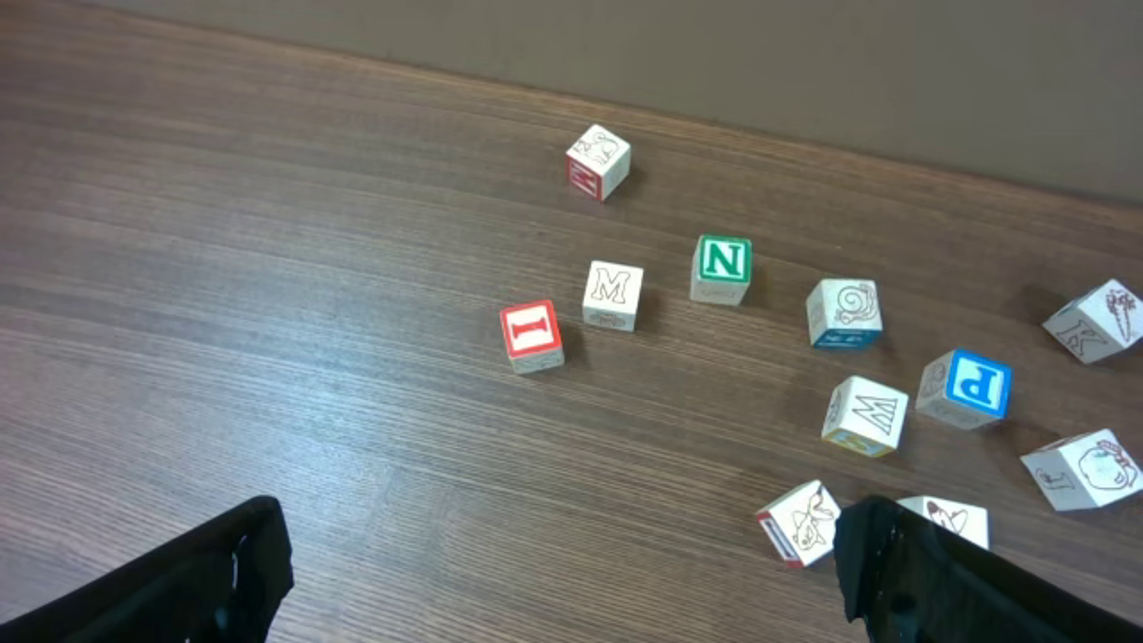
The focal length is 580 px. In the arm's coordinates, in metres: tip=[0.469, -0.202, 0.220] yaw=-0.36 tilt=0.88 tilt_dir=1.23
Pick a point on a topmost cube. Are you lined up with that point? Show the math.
Topmost cube: pixel (600, 150)
Going straight down, the gripper lands at: (581, 565)
Gap right in the image ≈ 0.012 m
Gap up in the image ≈ 0.243 m
Image right, in the arm's axes = (cos(yaw), sin(yaw)) = (cos(-0.36), sin(-0.36)) = (0.936, -0.352)
Image up, in the arm's axes = (-sin(yaw), cos(yaw)) = (0.352, 0.936)
Move = gap right * image right + gap up * image up = 0.012 * (0.936, -0.352) + 0.243 * (0.352, 0.936) = (0.097, 0.223) m
Goal = tip + move = (0.469, -0.202) + (0.097, 0.223) = (0.566, 0.021) m
Length of the move = sqrt(0.097^2 + 0.223^2) = 0.243 m
Lined up (within 0.02 m)? 0.243 >= 0.02, so no
